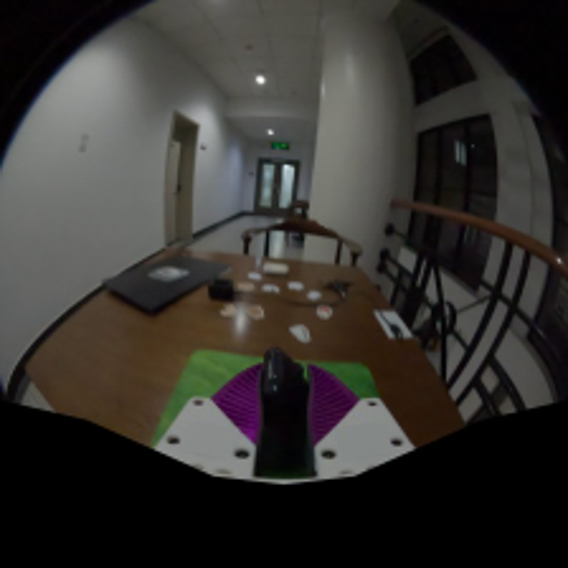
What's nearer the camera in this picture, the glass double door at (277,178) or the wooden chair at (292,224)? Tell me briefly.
Going with the wooden chair.

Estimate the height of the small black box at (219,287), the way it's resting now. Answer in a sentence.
It's 3.0 cm tall.

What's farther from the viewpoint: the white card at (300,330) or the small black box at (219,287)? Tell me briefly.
Looks like the small black box.

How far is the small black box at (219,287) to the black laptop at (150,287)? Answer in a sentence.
They're about 16.7 cm apart.

